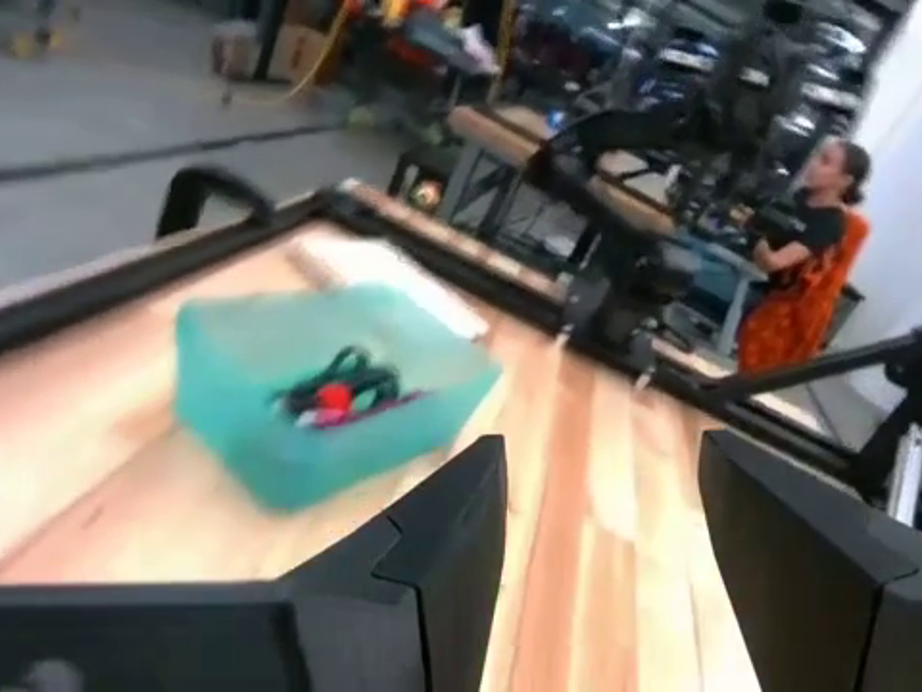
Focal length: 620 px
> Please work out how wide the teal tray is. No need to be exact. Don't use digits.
twenty centimetres
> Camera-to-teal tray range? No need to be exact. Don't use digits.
forty centimetres
